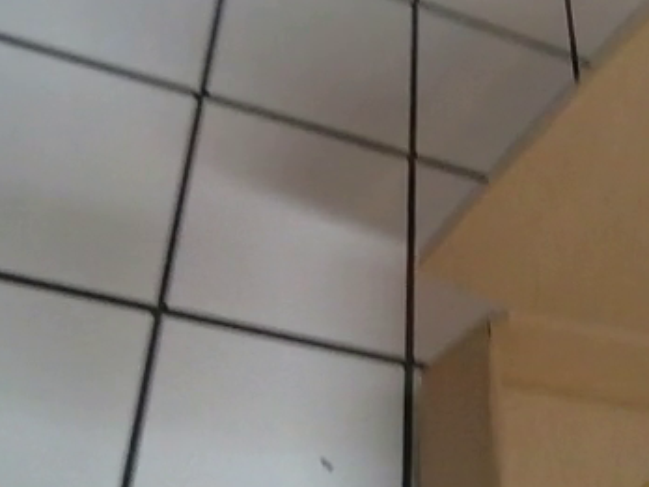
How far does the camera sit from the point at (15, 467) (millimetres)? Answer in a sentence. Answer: From the viewpoint of this photo, the point at (15, 467) is 226 millimetres away.
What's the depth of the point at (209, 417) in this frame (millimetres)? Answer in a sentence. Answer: The point at (209, 417) appears at a camera distance of 255 millimetres.
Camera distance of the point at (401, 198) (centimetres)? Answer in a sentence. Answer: Along the camera's viewing axis, the point at (401, 198) is 32.9 centimetres out.
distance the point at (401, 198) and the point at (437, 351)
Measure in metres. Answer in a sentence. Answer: A straight line from the point at (401, 198) to the point at (437, 351) would be 0.071 metres long.
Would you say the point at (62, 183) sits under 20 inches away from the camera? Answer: Yes
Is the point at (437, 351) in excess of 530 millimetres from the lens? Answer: No
